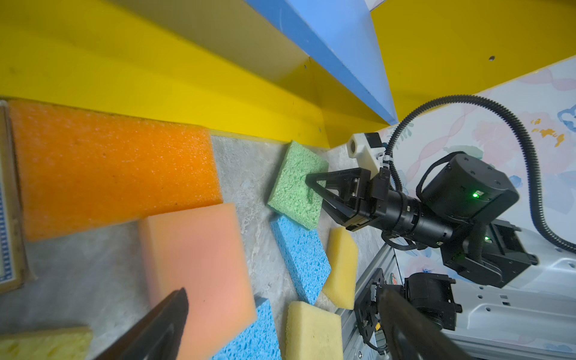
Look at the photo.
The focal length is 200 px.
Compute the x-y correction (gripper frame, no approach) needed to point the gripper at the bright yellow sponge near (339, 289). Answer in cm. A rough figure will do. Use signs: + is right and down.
9, 19
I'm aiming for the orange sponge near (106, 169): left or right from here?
left
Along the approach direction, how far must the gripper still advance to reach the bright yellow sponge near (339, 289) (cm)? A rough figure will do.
15
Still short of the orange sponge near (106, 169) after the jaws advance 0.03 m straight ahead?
Yes.
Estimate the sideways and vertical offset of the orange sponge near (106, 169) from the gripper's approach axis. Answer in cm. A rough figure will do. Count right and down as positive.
-11, -4
